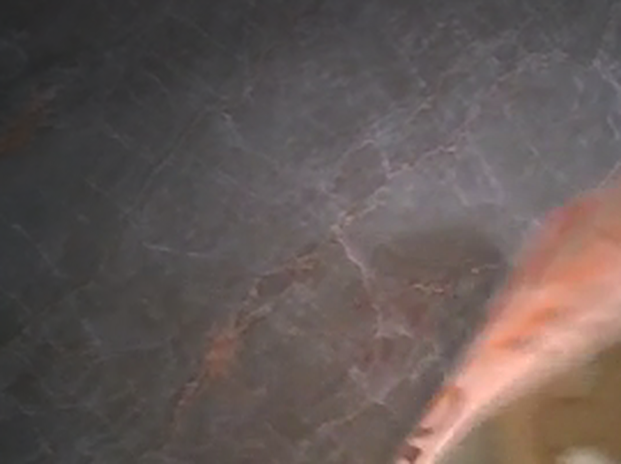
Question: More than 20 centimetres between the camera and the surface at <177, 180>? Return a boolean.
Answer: True

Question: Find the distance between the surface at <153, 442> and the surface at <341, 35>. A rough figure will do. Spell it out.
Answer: Sixteen centimetres

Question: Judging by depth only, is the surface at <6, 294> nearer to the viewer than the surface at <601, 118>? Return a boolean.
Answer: True

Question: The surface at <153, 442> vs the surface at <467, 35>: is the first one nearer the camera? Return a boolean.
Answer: True

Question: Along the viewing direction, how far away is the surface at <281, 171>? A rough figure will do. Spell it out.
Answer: Thirty-three centimetres

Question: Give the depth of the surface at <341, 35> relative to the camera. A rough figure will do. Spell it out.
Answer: Thirty-five centimetres

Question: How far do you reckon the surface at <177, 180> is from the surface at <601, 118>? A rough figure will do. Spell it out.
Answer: Nineteen centimetres

